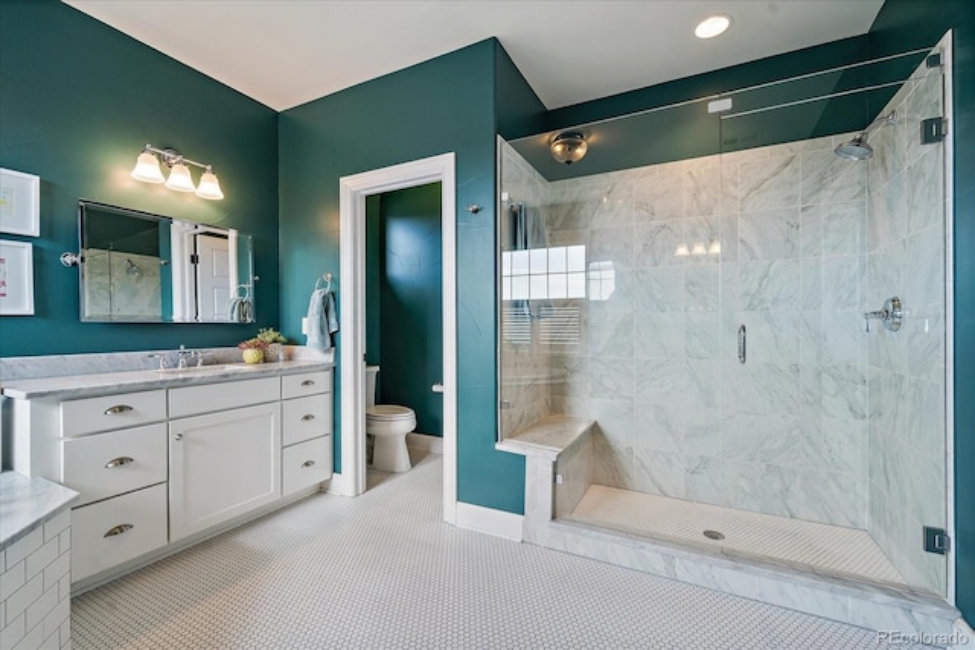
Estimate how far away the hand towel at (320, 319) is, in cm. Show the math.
Edge pixels: (326, 288), (319, 350)
Physical size: about 41.0 cm
Apparent size = sqrt((326 - 319)^2 + (350 - 288)^2) = 62 px
Focal length: about 400 px
Distance from the camera = focal length * physical size / apparent size = 400 * 41.0 / 62 = 264.5 cm
